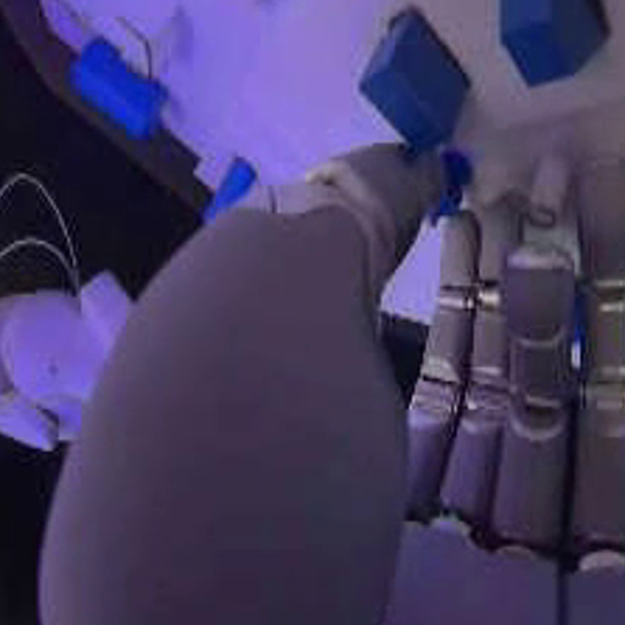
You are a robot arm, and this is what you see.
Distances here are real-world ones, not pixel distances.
A straight line from pixel x=124, y=189 to pixel x=166, y=18 would be 563 mm long.
Pixel x=545, y=102 has a depth from the camera of 75 mm.
Pixel x=390, y=32 sits 83 mm from the camera.
